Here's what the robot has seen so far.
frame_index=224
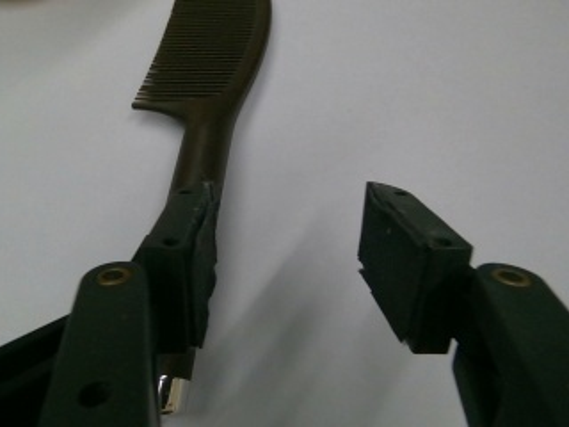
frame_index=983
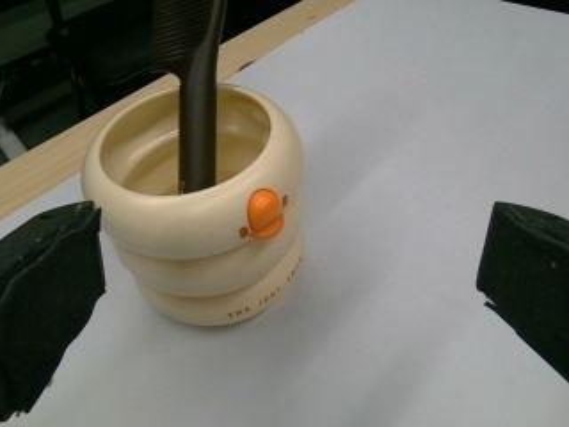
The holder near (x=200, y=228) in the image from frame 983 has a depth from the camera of fifteen centimetres.
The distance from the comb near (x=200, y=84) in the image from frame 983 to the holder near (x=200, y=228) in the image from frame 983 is seven centimetres.
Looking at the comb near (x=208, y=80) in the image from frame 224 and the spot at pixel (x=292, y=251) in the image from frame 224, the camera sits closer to the spot at pixel (x=292, y=251) in the image from frame 224.
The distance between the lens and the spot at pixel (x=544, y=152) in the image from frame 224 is sixteen centimetres.
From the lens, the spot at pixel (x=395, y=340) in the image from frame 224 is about thirteen centimetres away.
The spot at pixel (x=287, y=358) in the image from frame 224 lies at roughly twelve centimetres from the camera.
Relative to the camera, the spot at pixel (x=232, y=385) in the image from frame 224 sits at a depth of twelve centimetres.
